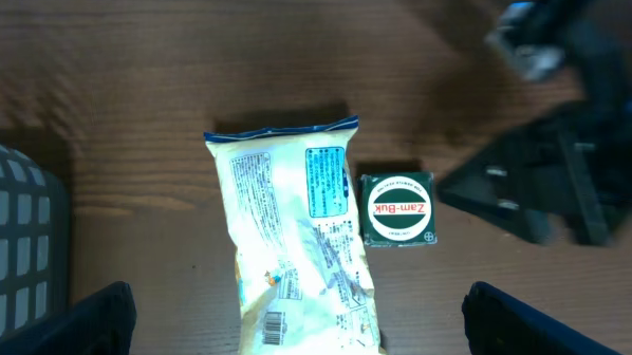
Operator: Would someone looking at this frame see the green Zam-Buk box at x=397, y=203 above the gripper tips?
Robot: Yes
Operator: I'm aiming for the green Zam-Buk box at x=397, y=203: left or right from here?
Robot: Right
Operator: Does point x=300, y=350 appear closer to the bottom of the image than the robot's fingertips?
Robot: Yes
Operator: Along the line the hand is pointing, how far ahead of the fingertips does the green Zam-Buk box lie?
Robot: Approximately 0.189 m
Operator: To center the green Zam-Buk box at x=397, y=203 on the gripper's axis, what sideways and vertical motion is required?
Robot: 0.088 m right, 0.076 m down
